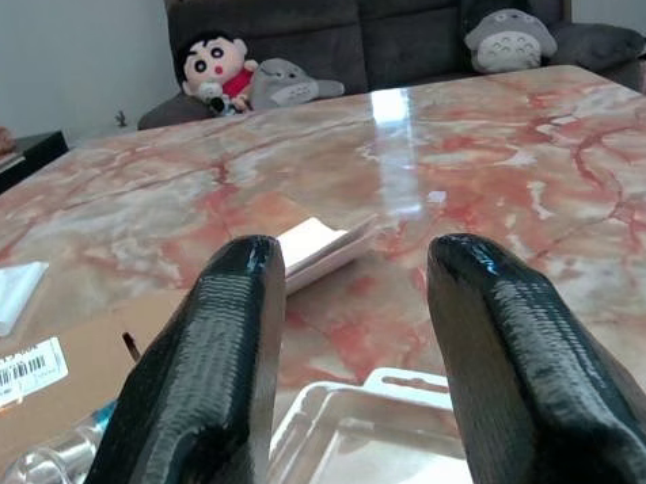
(1) Distance from camera to the spot at pixel [205, 212]: does it exceed 9 in?
Solution: yes
(2) Report the depth value at the spot at pixel [573, 357]. In inches, please.
Solution: Roughly 2.4 in from the viewpoint.
(3) Now find how far the spot at pixel [566, 358] is from the spot at pixel [46, 437]. In inches, please.
Solution: I get 12.0 in.
